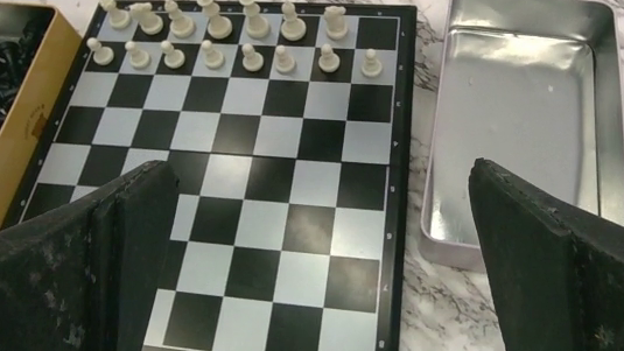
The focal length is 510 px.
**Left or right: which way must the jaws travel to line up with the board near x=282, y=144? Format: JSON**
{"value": "left"}

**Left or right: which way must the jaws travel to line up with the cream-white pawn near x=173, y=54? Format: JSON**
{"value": "left"}

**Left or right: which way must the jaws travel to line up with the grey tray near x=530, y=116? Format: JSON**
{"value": "right"}

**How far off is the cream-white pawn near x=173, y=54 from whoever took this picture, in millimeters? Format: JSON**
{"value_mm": 402}

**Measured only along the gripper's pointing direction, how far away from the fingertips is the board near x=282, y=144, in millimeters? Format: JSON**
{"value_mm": 131}

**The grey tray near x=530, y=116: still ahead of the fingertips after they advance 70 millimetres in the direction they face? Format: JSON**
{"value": true}

